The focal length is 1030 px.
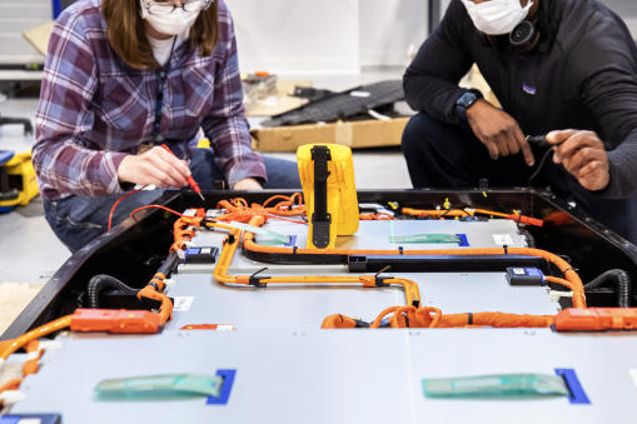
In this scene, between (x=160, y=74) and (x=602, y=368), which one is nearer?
(x=602, y=368)

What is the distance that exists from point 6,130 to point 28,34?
0.76 metres

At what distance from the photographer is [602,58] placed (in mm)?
2169

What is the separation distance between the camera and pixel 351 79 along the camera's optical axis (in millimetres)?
6410

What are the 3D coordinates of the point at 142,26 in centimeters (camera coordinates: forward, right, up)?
(214, -37, 39)

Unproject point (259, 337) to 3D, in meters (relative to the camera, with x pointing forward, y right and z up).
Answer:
(1.23, -0.07, -0.15)

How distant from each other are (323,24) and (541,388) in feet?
18.6

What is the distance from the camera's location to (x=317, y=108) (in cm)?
461

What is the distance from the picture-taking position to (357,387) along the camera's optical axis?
3.61ft

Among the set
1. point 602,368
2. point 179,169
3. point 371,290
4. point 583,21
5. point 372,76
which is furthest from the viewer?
point 372,76

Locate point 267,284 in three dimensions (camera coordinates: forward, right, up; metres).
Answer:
(1.56, -0.08, -0.11)

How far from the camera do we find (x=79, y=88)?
7.12ft

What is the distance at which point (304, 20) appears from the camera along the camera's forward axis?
658cm

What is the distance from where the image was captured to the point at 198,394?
3.57 feet

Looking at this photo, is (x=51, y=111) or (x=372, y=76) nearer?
(x=51, y=111)

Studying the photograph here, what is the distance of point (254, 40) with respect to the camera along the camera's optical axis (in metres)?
6.65

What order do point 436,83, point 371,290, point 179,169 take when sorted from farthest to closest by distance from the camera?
point 436,83, point 179,169, point 371,290

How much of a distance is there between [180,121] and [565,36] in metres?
0.89

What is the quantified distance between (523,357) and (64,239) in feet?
4.71

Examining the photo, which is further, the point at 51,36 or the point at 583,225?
the point at 51,36

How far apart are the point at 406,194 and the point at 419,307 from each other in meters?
0.64

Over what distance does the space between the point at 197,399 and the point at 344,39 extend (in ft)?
18.6

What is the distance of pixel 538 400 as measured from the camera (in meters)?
1.07
